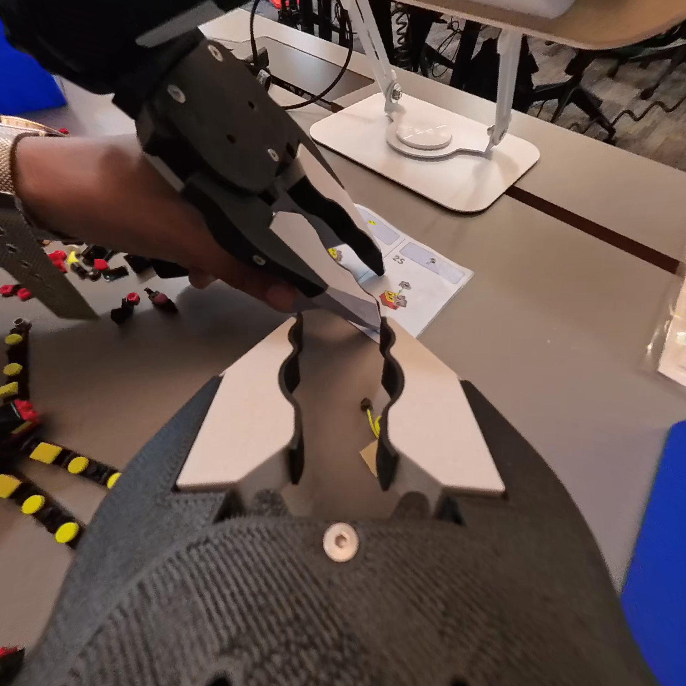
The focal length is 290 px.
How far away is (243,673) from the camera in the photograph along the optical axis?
0.122 feet

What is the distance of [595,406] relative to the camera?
0.580 ft

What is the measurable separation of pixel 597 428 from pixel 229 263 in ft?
0.757

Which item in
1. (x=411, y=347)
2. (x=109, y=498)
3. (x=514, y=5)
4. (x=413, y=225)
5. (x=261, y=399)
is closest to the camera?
(x=109, y=498)

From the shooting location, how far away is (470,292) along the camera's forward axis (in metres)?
0.221

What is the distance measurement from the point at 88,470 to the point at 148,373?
5.8 centimetres

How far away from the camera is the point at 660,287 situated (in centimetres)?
22.7

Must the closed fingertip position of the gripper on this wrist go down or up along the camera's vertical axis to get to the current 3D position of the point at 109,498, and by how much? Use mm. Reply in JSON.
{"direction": "down", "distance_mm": 47}

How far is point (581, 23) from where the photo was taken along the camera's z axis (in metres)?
0.151

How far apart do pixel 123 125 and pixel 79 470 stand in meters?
0.390

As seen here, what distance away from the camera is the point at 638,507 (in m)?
0.150

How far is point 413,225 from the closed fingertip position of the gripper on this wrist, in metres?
0.154

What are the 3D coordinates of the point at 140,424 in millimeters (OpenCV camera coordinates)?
(-117, 47, 167)

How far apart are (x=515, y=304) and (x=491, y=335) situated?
38 mm

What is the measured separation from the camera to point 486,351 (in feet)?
0.643

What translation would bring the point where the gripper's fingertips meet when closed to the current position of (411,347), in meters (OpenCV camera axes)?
(0.026, 0.016, -0.045)

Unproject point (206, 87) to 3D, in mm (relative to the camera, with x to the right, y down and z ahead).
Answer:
(-54, -100, 113)

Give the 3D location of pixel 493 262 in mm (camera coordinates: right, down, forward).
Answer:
(125, -67, 239)

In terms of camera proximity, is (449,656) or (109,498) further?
(109,498)

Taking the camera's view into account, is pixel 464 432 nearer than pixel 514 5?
Yes

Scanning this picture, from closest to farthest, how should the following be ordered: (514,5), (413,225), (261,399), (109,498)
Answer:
(109,498) → (261,399) → (514,5) → (413,225)

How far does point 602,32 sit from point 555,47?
11.977 ft

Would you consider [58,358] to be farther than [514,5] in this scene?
Yes

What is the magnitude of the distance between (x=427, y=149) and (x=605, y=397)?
0.282 metres

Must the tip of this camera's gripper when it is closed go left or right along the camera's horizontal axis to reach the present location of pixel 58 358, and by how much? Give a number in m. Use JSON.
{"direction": "left", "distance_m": 0.184}

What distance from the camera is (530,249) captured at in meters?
0.246

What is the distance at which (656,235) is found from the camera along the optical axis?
25.8cm
